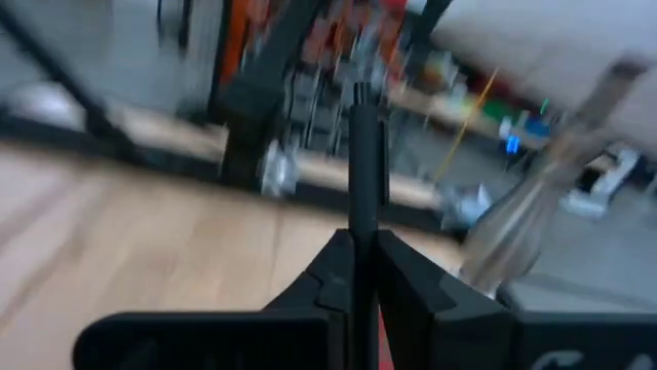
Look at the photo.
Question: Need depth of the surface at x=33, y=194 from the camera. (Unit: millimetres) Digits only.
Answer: 344

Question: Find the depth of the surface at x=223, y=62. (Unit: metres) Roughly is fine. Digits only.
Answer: 2.21

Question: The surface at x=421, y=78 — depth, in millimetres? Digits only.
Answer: 2403

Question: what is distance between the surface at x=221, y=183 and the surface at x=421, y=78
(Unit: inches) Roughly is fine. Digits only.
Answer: 89

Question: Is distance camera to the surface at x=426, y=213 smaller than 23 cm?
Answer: nope

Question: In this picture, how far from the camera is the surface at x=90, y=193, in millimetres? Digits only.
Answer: 373

